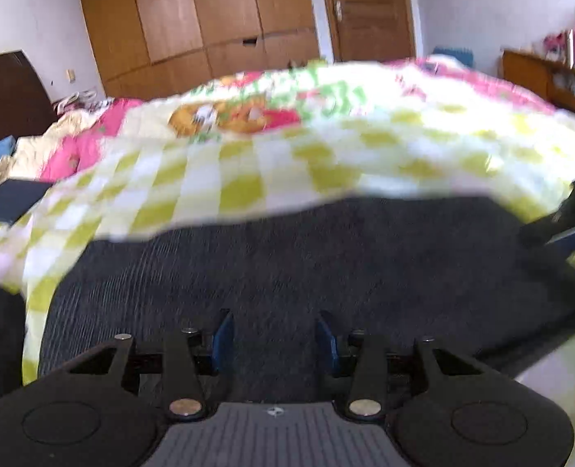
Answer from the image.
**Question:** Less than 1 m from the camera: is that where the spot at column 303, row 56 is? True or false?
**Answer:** false

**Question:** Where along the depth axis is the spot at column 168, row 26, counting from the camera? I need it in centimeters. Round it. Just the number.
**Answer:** 175

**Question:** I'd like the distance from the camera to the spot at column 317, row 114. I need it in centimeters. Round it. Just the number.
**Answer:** 59

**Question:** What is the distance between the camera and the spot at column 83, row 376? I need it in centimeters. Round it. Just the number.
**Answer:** 6

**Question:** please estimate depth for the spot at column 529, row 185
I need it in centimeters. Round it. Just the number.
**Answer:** 30

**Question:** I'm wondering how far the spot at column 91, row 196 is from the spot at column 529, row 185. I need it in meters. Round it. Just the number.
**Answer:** 0.64

